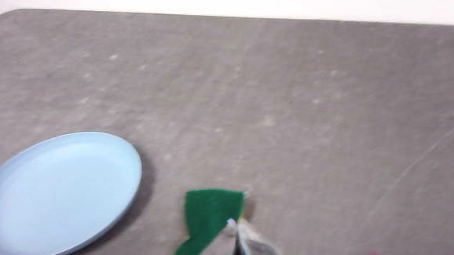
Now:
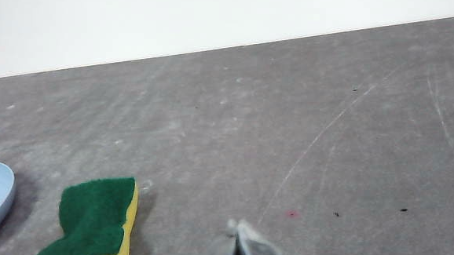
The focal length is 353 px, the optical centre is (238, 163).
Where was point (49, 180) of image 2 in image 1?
[163, 162]
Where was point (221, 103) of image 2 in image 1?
[314, 102]
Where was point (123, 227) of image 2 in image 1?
hidden
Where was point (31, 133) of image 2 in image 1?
[139, 99]
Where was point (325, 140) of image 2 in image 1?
[413, 178]
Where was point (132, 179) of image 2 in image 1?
[241, 193]
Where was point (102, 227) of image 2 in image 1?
hidden
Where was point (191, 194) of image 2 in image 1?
[285, 210]
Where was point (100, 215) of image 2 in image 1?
[220, 228]
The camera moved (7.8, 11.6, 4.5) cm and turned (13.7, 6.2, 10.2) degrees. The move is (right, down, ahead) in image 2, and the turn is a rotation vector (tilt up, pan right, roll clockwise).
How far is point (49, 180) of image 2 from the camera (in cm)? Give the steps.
Match in image 1: (163, 162)
Lens distortion: small
Corrected for the turn = (163, 162) rotated by (-13.7, -6.2, -10.2) degrees = (128, 267)
Shift in y = 267 - 180 = 87 px
Pixels from centre = 267 - 163 = 104 px
Depth = (focal length × move down - pixels from centre × move ahead) / shift = (353 × 11.6 - 104 × 4.5) / 87 = (4094.8 - 468) / 87 = 3626.8 / 87 = 41.7 cm
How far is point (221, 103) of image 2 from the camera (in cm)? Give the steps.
Match in image 1: (314, 102)
Lens distortion: small
Corrected for the turn = (314, 102) rotated by (-13.7, -6.2, -10.2) degrees = (270, 178)
Shift in y = 178 - 103 = 75 px
Pixels from centre = 178 - 163 = 15 px
Depth = (focal length × move down - pixels from centre × move ahead) / shift = (353 × 11.6 - 15 × 4.5) / 75 = (4094.8 - 67.5) / 75 = 4027.3 / 75 = 53.7 cm
